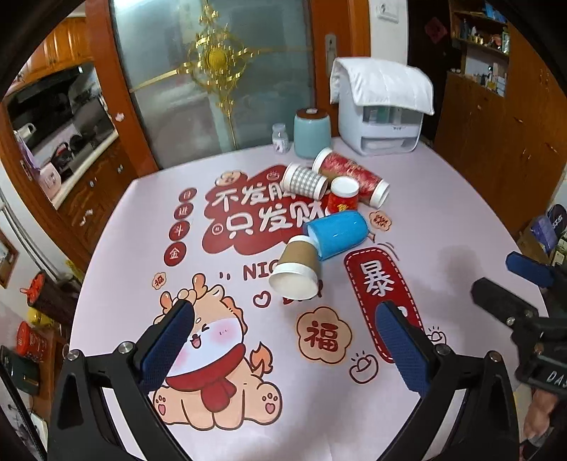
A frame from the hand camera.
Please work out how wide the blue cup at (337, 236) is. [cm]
6.7 centimeters
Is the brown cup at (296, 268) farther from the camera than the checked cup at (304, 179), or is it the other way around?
the checked cup
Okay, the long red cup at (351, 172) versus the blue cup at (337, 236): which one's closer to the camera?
the blue cup
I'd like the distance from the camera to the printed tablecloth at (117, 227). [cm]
51.1 centimeters
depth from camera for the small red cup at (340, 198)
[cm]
39.6 centimeters
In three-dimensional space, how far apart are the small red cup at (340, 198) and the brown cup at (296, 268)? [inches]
6.9 inches
